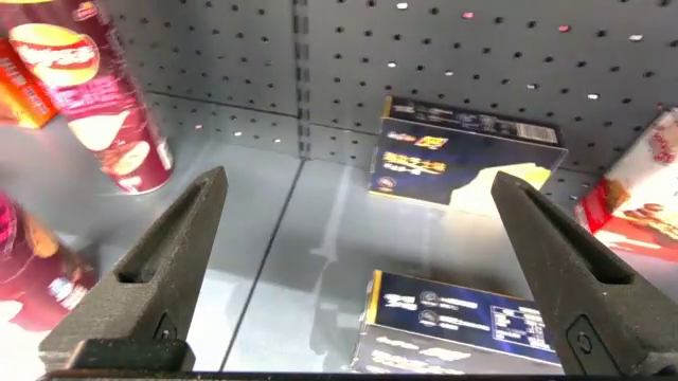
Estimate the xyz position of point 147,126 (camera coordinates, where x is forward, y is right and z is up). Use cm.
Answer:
(33.3, -18.1, 6.3)

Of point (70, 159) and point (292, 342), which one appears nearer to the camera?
point (292, 342)

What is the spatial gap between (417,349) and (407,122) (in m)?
0.185

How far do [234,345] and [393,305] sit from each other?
6.18 inches

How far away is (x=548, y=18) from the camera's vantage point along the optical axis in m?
0.251

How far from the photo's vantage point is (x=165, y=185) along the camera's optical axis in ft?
1.260

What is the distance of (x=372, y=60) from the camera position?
307mm

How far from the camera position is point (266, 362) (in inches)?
10.93

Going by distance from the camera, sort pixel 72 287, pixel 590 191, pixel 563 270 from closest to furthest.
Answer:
1. pixel 563 270
2. pixel 72 287
3. pixel 590 191

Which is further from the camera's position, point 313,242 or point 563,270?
point 313,242

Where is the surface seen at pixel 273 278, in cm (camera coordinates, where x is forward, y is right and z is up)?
(32.2, -5.7, -8.1)

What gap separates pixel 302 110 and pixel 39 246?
24.7 cm

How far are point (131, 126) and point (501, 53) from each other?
32.9 centimetres

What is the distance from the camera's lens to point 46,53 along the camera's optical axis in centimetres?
25.4

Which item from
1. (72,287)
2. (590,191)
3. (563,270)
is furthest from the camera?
(590,191)

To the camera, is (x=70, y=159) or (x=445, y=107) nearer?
(x=445, y=107)

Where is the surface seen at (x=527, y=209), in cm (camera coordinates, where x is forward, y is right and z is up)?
(10.0, 5.5, -0.5)

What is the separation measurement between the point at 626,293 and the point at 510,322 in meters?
0.140

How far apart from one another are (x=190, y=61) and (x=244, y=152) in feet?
0.377

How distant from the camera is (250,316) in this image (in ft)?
0.984

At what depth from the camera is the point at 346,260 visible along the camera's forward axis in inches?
13.16

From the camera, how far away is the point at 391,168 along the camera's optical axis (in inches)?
13.79

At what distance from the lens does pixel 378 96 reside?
33.4cm
